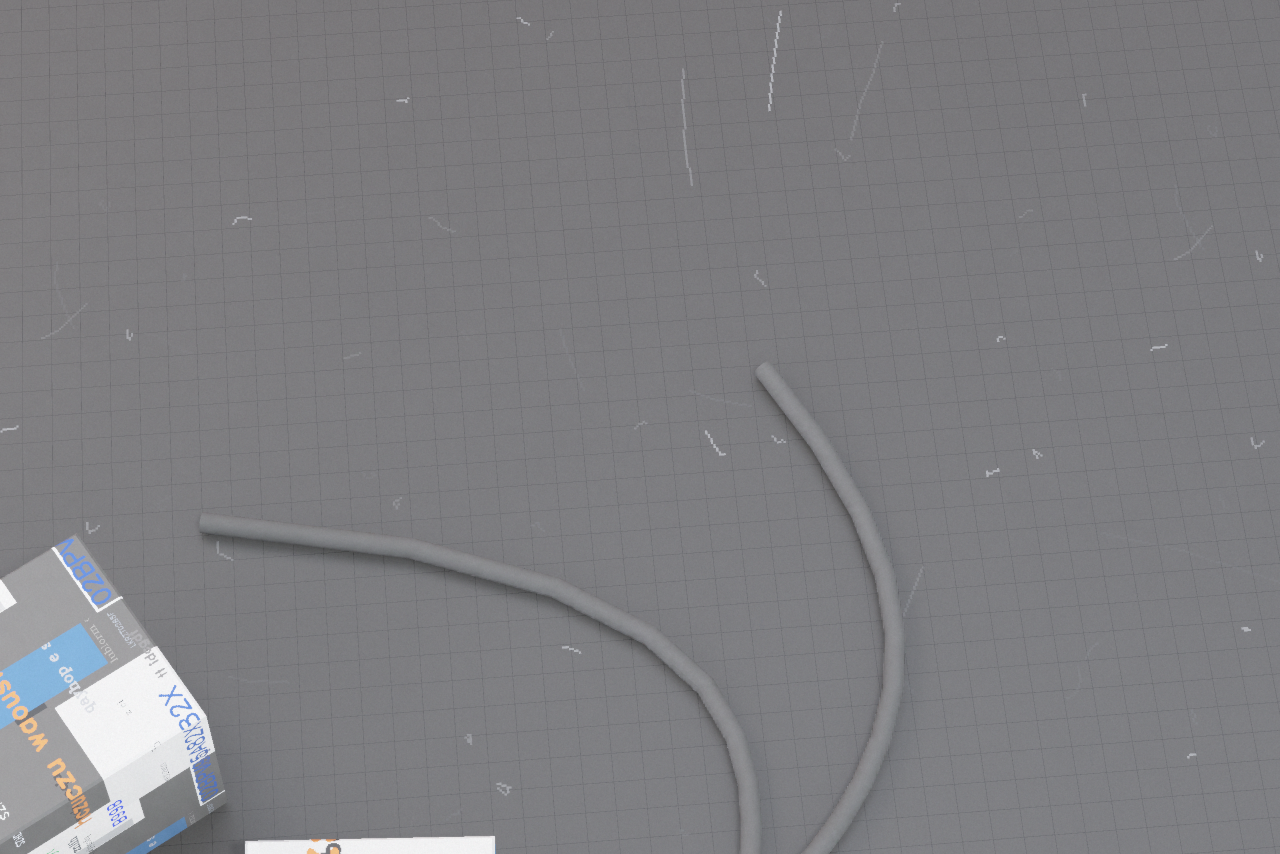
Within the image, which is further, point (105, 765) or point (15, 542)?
point (15, 542)

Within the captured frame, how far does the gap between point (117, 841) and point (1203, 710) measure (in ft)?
1.070

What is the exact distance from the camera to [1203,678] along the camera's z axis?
102.5cm

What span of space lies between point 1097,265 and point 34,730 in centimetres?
37.8

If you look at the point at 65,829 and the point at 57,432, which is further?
the point at 57,432

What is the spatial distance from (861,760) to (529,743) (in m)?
0.099

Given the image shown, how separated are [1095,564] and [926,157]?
0.510 ft

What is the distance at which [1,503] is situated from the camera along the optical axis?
104.7cm

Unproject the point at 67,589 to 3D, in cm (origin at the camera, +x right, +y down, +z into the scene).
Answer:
(-16.3, 4.6, 96.1)

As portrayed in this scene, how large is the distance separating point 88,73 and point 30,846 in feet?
0.980

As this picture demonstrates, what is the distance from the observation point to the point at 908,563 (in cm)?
104.2

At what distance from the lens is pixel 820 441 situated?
3.458 ft

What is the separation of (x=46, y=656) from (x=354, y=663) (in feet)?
0.356

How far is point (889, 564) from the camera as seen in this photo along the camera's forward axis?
3.395 feet

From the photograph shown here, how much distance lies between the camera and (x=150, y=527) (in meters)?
1.044

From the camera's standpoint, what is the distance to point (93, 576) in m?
0.963

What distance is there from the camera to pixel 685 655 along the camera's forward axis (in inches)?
40.14

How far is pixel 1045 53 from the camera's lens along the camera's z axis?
1132mm

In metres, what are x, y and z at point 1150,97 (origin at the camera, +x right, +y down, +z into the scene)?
(0.170, -0.110, 1.124)

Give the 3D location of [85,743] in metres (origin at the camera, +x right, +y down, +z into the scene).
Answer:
(-0.154, 0.088, 0.938)
